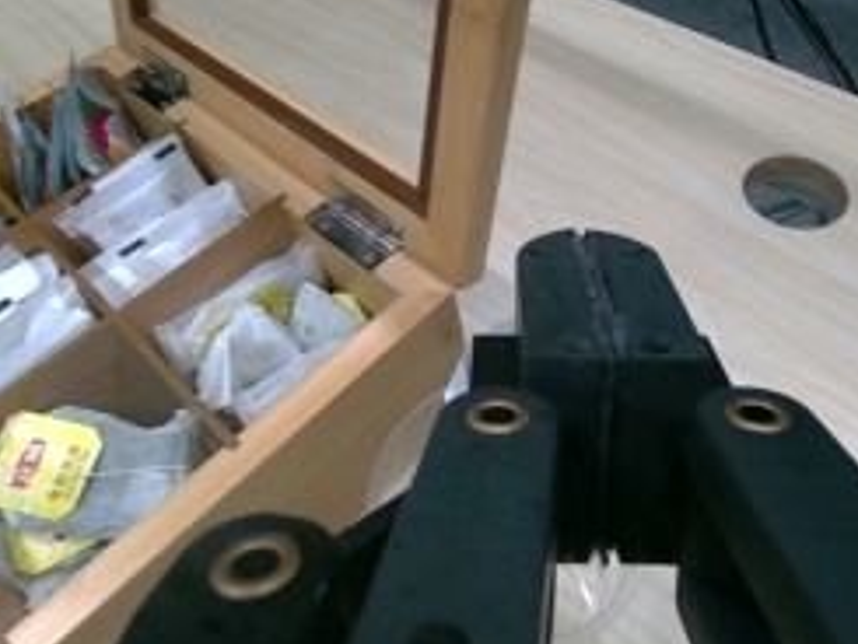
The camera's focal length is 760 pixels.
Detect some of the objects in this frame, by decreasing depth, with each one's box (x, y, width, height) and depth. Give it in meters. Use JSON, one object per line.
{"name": "white paper packet", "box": [56, 133, 151, 115], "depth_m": 0.307}
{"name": "white paper packet", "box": [81, 182, 168, 126], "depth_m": 0.280}
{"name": "white tea bag", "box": [291, 284, 73, 66], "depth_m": 0.274}
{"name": "white paper packet", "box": [154, 242, 172, 136], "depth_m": 0.260}
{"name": "white tea bag", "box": [196, 304, 105, 106], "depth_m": 0.246}
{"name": "white tea bag", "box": [4, 406, 192, 133], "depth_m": 0.231}

